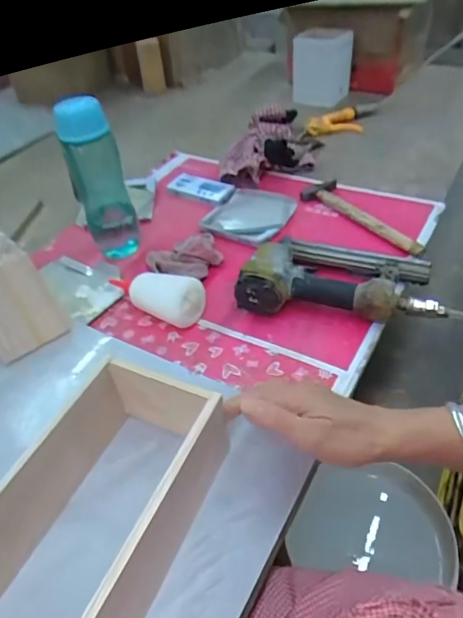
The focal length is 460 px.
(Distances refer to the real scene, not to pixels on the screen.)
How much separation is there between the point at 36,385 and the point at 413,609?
0.44 metres

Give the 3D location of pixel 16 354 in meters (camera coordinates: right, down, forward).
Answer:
(-0.261, 0.055, 0.562)

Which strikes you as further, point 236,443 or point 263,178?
point 263,178

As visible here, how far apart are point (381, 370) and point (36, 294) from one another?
43.03 inches

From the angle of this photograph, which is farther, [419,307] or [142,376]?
[419,307]

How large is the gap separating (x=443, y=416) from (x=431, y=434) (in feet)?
0.07

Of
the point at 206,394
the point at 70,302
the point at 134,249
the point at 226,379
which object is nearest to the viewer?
the point at 206,394

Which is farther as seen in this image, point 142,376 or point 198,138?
point 198,138

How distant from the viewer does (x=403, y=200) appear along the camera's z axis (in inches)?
32.00

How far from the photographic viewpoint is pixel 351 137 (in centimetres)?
104.2

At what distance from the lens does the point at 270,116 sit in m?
0.96

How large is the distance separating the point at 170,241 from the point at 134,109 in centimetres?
73.4

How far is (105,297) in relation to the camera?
26.34 inches

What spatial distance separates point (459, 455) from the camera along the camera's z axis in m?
0.35

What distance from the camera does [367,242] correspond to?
2.299ft

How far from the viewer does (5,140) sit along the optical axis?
1.30 metres

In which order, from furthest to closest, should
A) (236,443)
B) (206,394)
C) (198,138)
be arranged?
1. (198,138)
2. (236,443)
3. (206,394)

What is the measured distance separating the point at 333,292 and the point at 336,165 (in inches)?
22.33

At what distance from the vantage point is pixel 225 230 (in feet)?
2.55

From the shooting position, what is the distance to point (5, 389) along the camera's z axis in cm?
53.5

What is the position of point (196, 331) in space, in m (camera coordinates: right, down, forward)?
(-0.046, 0.030, 0.604)

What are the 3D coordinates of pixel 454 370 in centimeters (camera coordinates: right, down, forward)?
(65.2, 18.0, 135.0)

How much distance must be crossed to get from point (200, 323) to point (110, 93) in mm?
1069
